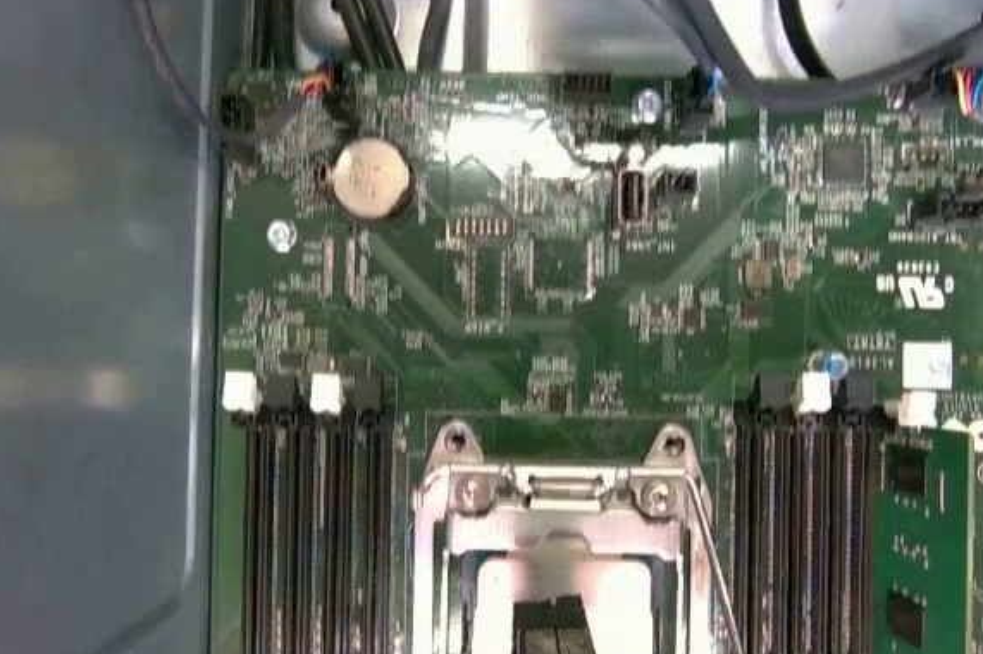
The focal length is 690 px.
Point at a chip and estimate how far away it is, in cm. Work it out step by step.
Location: (842, 157)
Edges: (822, 163), (865, 163)
Size in the image = 865 − 822 = 43 px
Physical size ≈ 1.1 cm
Distance = focal length × physical size / size in the image = 690 × 1.1 / 43 = 17.7 cm
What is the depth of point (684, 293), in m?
0.177
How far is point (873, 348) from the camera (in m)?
0.176
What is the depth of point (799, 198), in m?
0.178
